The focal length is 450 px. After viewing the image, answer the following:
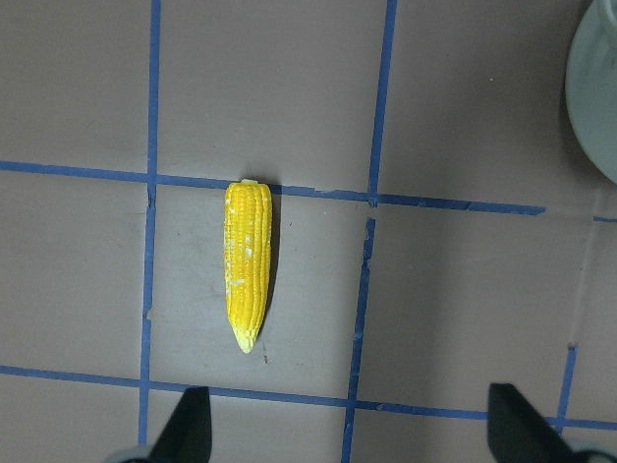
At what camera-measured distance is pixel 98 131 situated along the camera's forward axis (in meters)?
0.48

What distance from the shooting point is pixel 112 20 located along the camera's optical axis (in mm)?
465

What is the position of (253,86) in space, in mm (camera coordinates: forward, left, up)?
(471, 56, 151)

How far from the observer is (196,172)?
0.49 meters

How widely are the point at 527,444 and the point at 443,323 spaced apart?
40.0cm

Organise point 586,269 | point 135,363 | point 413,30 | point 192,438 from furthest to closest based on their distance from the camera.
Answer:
point 135,363 → point 586,269 → point 413,30 → point 192,438

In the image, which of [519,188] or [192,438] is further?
[519,188]

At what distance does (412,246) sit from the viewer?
492 millimetres

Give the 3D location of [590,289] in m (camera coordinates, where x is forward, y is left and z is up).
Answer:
(0.492, -0.308, -0.063)

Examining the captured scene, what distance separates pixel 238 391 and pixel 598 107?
486mm

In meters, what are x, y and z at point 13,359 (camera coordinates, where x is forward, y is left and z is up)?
(0.530, 0.344, -0.149)

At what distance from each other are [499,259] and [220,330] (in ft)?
1.04

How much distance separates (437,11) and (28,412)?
0.64 meters

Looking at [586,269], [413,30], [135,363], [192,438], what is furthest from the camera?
[135,363]

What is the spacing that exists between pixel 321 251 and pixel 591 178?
0.965 feet

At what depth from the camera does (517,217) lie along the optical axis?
0.48 metres

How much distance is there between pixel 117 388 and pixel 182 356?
0.09 metres

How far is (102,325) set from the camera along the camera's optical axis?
520 mm

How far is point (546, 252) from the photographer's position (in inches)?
19.18

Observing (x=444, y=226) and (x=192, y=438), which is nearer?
(x=192, y=438)

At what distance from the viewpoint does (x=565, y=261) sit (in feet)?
1.60

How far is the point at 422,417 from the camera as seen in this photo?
0.52 metres

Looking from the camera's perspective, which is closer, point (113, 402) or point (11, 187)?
point (11, 187)
